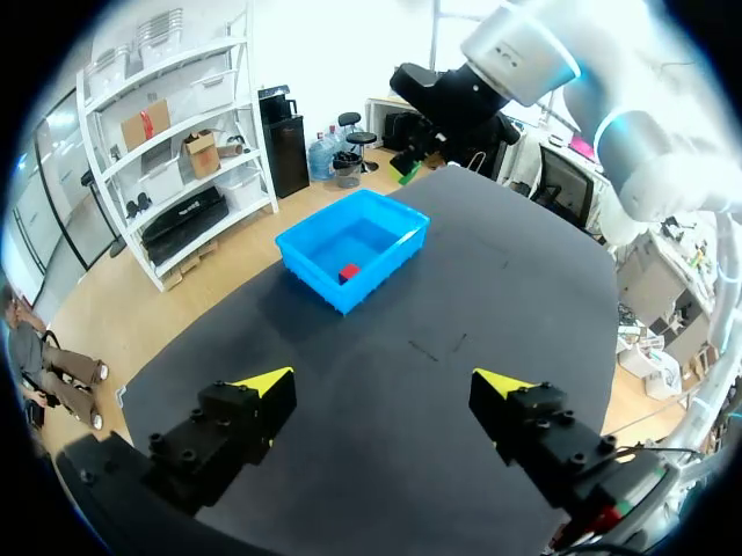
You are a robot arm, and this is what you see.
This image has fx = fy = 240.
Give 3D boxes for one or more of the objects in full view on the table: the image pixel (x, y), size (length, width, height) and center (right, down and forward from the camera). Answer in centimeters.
1. blue plastic bin: [371, 231]; [23.9, 18.4, 7.1]; [-3.0, -6.3, 43.0] cm

